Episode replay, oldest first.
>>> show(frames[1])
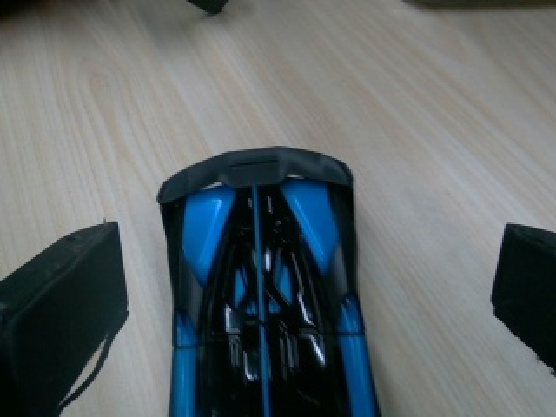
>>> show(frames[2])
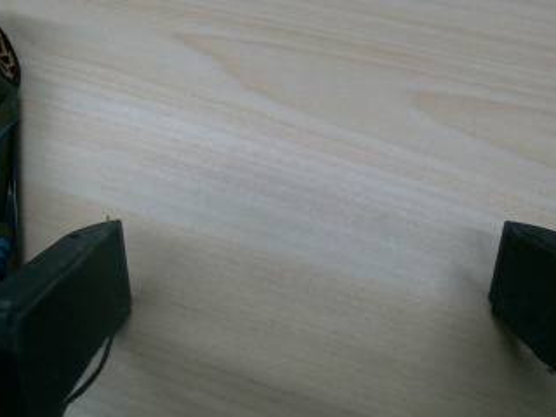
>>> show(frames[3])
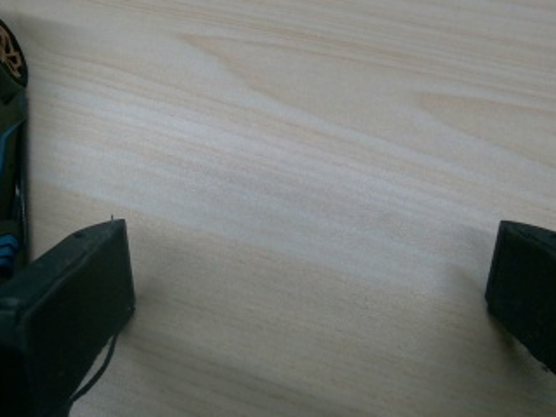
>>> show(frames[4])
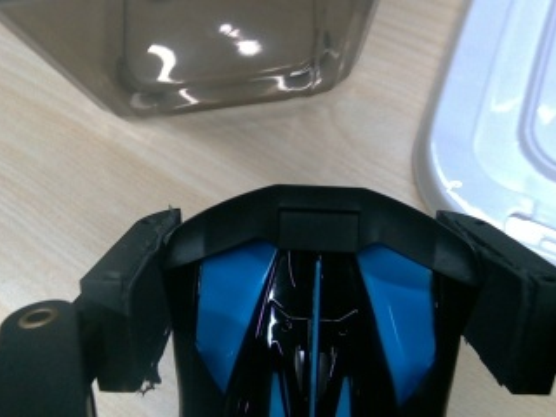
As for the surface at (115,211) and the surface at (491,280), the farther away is the surface at (115,211).
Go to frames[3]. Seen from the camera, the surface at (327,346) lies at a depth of ninety-five millimetres.
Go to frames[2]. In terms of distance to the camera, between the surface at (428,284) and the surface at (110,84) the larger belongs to the surface at (110,84).
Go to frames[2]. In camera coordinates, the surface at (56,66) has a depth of one hundred thirty-two millimetres.
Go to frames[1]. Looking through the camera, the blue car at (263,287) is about one hundred twenty-two millimetres away.
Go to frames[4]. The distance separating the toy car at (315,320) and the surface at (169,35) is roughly one hundred seventy-two millimetres.
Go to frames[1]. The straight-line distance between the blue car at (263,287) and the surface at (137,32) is one hundred seventy millimetres.
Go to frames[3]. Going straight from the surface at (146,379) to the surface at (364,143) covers ninety millimetres.
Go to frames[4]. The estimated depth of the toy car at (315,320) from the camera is seventy-nine millimetres.
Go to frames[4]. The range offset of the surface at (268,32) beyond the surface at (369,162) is twenty-six millimetres.
